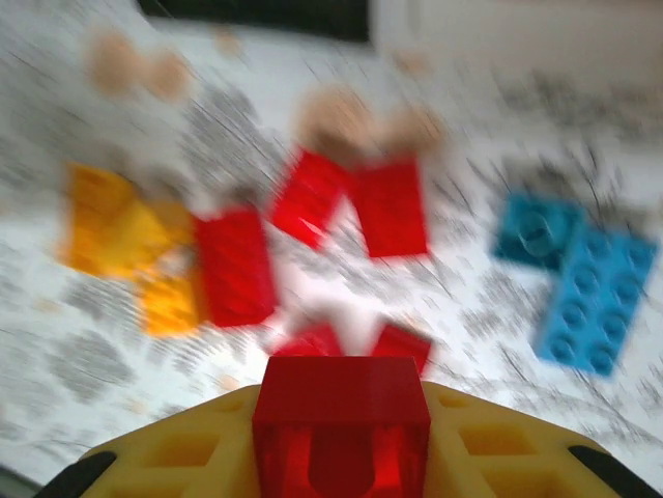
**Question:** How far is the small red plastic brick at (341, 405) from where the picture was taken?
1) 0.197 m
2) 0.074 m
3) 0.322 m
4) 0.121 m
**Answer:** 2) 0.074 m

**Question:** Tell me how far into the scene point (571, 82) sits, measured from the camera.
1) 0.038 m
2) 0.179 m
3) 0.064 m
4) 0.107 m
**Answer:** 2) 0.179 m

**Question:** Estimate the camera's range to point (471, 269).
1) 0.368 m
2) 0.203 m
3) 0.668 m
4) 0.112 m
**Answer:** 2) 0.203 m

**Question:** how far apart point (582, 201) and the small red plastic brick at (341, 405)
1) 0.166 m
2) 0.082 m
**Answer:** 1) 0.166 m

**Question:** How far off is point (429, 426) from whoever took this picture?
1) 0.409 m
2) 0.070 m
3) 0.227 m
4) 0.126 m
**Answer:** 2) 0.070 m

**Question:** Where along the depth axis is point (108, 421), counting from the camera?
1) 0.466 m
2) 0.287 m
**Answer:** 2) 0.287 m

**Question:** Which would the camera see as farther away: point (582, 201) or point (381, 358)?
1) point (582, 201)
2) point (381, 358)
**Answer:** 1) point (582, 201)

